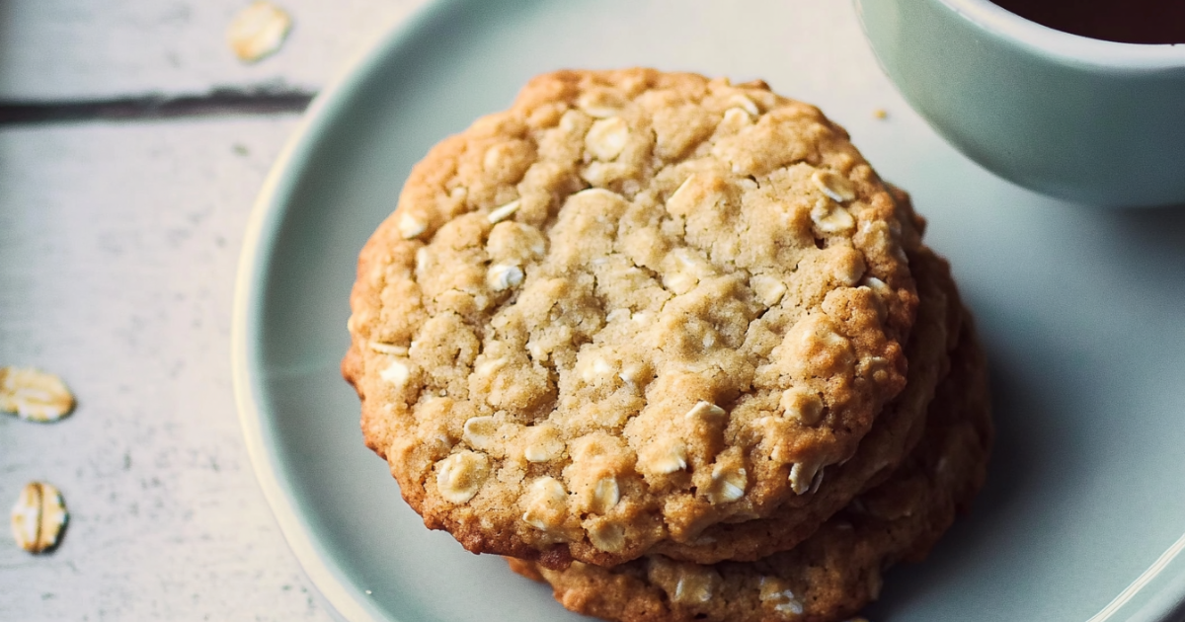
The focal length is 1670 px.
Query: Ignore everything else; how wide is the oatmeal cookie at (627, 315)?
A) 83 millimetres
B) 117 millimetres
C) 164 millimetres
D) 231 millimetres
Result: A
